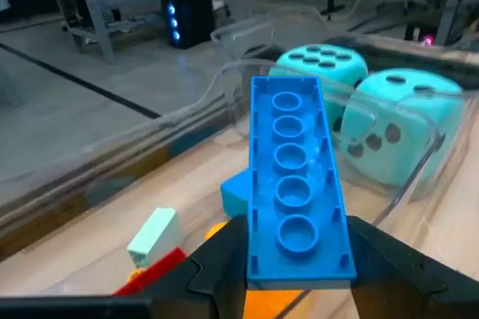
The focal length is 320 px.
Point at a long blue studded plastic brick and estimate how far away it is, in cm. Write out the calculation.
Position in the image: (293, 183)
Endpoints: (248, 183), (338, 182)
Size in pixels = sqrt((338 - 248)**2 + (183 - 182)**2) = 90 px
True size ~ 3.1 cm
Depth = focal length * true size / size in pixels = 320 * 3.1 / 90 = 11.0 cm
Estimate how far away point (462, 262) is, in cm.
23.0
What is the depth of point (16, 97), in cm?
253.4
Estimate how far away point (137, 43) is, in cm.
357.8
